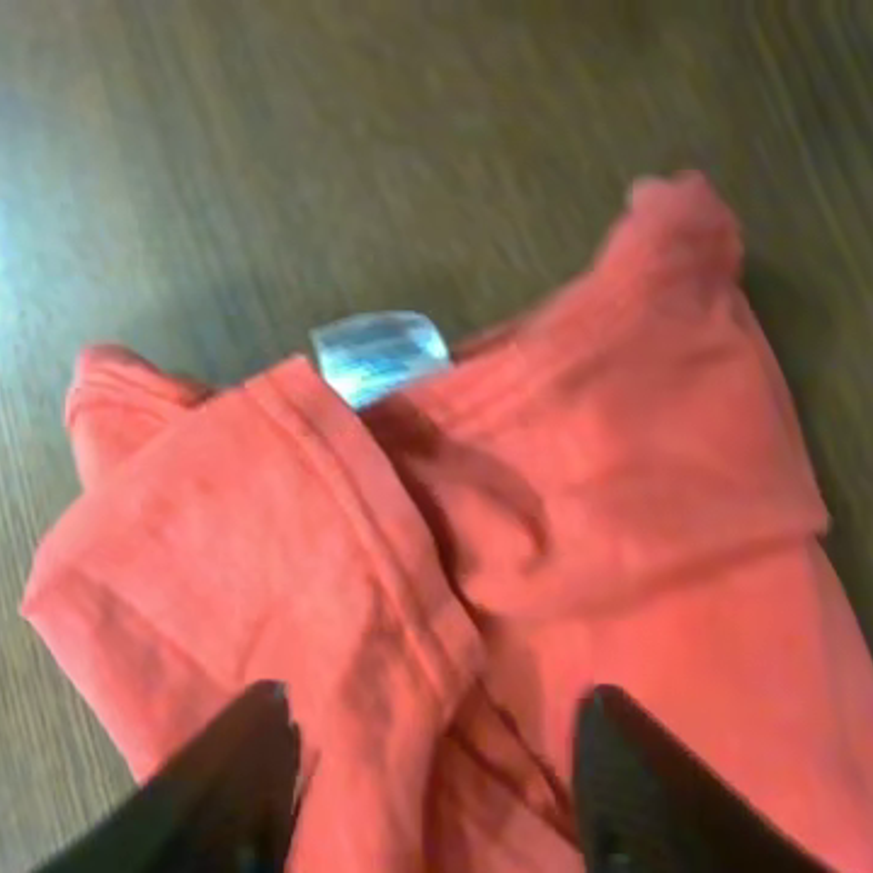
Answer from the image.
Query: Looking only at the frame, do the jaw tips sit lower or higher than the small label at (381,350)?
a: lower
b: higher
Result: a: lower
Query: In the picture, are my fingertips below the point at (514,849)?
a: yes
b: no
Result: b: no
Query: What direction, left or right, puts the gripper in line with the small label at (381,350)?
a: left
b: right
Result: a: left
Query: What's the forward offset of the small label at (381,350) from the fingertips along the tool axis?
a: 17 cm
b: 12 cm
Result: b: 12 cm
